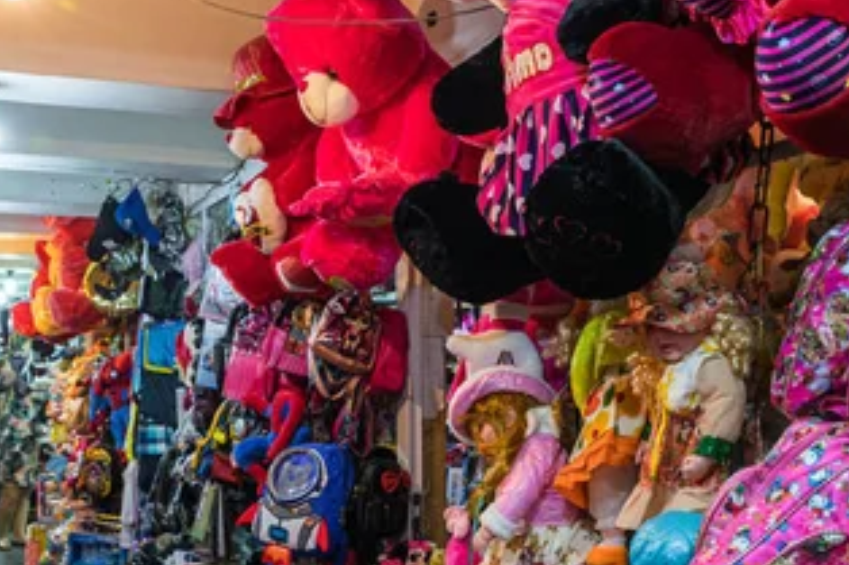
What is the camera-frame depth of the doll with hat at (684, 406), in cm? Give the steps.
Edges: (697, 245), (671, 509)
Actual span across the view ≈ 36.3 cm
Apparent span = √((697 − 671)² + (509 − 245)²) = 265 px
Focal length ≈ 1320 px
Depth = focal length × actual span / apparent span = 1320 × 36.3 / 265 = 180.8 cm
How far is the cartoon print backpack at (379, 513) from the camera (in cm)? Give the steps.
Edges: (383, 446), (365, 564)
Actual span across the view ≈ 30.5 cm
Apparent span = √((383 − 365)² + (564 − 446)²) = 119 px
Depth = focal length × actual span / apparent span = 1320 × 30.5 / 119 = 338.3 cm
